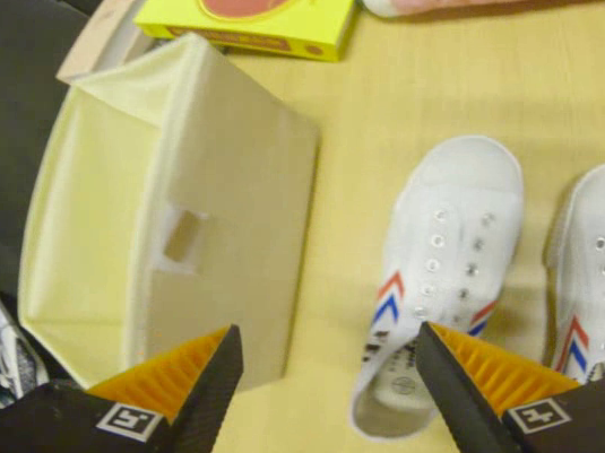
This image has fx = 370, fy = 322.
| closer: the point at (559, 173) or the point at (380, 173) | The point at (559, 173) |
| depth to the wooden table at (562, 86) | 8.0 in |
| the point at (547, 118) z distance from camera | 8.3 in |
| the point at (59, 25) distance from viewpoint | 25.2 in |
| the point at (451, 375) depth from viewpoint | 4.1 in |
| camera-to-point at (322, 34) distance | 11.1 in |
